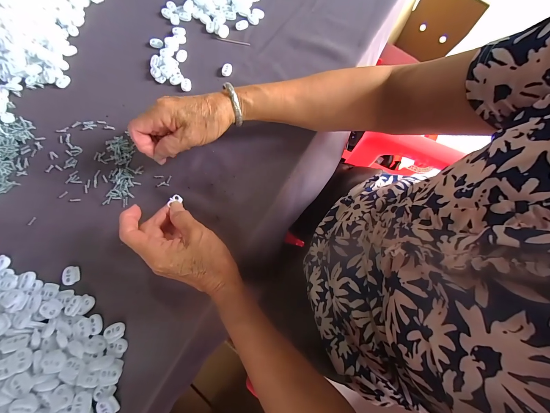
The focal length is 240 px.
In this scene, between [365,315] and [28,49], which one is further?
[28,49]

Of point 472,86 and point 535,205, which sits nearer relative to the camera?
point 535,205

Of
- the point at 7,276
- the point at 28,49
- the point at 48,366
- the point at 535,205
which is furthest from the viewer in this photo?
the point at 28,49

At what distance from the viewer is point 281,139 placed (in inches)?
13.96

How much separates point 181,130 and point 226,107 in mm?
60

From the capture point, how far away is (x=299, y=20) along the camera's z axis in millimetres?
423

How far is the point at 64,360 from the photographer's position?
0.846ft

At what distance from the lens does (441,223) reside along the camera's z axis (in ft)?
0.712

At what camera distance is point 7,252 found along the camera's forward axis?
0.303m

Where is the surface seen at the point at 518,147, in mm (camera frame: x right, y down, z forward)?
(191, -46, 186)

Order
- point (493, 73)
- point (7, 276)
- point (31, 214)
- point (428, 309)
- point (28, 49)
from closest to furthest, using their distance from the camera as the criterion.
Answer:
point (428, 309) → point (493, 73) → point (7, 276) → point (31, 214) → point (28, 49)

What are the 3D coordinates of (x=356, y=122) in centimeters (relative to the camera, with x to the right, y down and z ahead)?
(11.1, -11.6, 32.4)

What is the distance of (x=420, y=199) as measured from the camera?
0.839 ft

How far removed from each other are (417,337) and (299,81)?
0.307 metres

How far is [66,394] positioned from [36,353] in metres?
0.056

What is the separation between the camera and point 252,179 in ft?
1.110

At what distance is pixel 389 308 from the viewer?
231 mm

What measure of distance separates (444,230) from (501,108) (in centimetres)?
12.7

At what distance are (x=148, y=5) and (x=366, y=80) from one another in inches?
16.92

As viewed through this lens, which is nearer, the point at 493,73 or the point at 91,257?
the point at 493,73

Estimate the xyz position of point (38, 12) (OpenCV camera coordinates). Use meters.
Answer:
(-0.403, -0.331, 0.404)

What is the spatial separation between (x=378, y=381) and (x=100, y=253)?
0.395 metres

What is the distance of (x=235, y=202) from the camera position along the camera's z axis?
32.4cm
